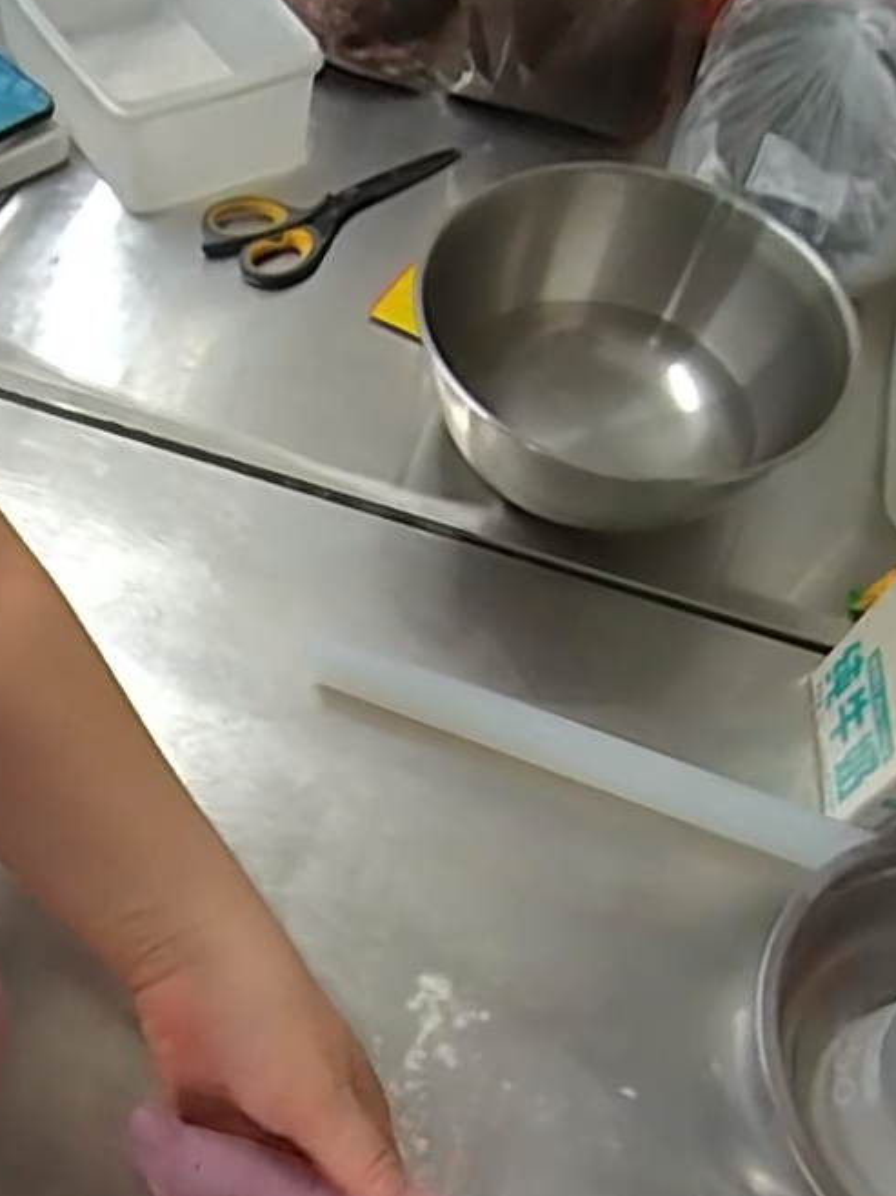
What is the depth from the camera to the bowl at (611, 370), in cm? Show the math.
Edges: (421, 345), (858, 345)
Real size across the view ≈ 23.8 cm
Size in pixels = 858 - 421 = 437 px
Focal length ≈ 1050 px
Depth = focal length · real size / size in pixels = 1050 · 23.8 / 437 = 57.2 cm
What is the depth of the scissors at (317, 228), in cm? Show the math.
Edges: (205, 221), (459, 159)
Real size across the view ≈ 17.2 cm
Size in pixels = √((459 - 205)² + (221 - 159)²) = 261 px
Depth = focal length · real size / size in pixels = 1050 · 17.2 / 261 = 69.2 cm
